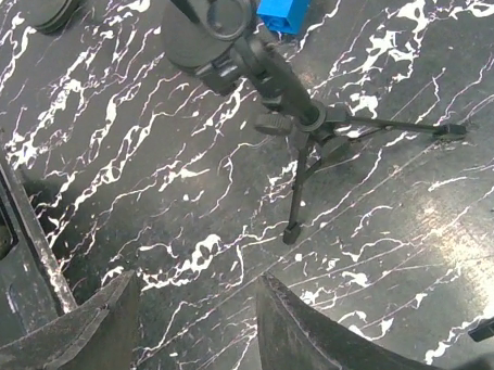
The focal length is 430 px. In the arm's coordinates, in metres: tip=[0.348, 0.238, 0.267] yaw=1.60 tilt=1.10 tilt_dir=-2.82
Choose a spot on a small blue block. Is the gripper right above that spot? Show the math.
Small blue block: pixel (285, 1)
Going straight down, the gripper lands at: (342, 289)
Offset right in the image ~ -0.028 m
Offset up in the image ~ 0.256 m
Image right, in the arm's axes = (cos(yaw), sin(yaw)) = (cos(1.60), sin(1.60)) = (-0.029, 1.000)
Image up, in the arm's axes = (-sin(yaw), cos(yaw)) = (-1.000, -0.029)
Move = offset right * image right + offset up * image up = -0.028 * (-0.029, 1.000) + 0.256 * (-1.000, -0.029) = (-0.255, -0.035) m
Goal = tip + move = (0.348, 0.238) + (-0.255, -0.035) = (0.093, 0.203) m
Distance to move = sqrt((-0.255)**2 + (-0.035)**2) = 0.257 m
Lined up (within 0.02 m)? 0.257 >= 0.02, so no
